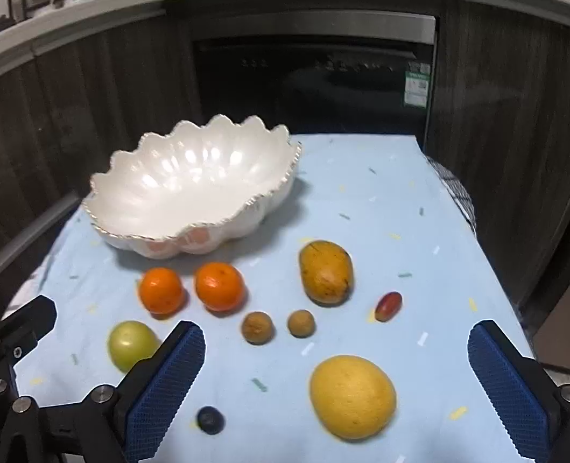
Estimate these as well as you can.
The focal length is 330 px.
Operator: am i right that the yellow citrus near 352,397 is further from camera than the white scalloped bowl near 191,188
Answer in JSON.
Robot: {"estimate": false}
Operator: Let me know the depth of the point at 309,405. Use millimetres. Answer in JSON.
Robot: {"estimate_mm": 220}
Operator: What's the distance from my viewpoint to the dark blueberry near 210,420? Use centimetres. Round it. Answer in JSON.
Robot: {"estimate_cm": 21}
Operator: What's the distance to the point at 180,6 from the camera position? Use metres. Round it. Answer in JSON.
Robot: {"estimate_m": 0.66}
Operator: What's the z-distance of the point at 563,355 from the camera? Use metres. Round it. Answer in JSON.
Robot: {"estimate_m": 0.53}
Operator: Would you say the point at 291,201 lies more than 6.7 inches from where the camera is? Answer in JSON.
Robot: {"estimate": true}
